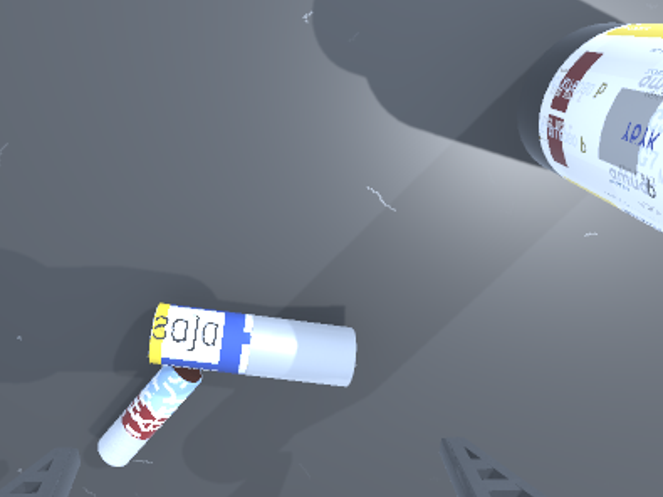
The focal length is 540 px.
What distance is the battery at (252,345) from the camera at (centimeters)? 18.0
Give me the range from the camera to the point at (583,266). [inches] 8.1
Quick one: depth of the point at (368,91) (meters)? 0.170
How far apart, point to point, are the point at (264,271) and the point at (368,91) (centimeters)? 7.1
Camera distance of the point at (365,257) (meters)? 0.193
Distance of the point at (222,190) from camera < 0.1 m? Nope
